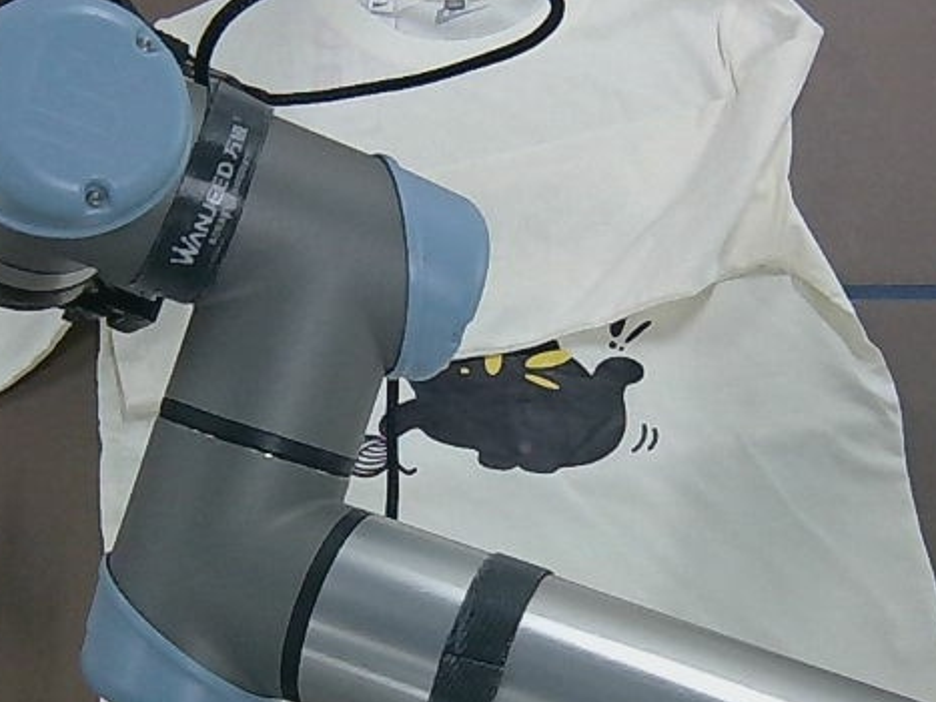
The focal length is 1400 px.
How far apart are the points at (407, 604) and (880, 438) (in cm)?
47.3
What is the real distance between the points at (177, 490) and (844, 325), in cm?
52.5
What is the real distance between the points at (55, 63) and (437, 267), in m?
0.144
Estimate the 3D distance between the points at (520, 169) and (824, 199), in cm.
20.3
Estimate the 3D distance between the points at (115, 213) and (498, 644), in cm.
18.8
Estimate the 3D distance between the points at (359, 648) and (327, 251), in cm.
13.8
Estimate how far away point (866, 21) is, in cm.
97.8
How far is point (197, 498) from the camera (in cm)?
49.2
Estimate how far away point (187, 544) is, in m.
0.491
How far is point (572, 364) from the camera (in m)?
0.885
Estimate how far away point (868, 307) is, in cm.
89.7
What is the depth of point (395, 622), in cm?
47.1
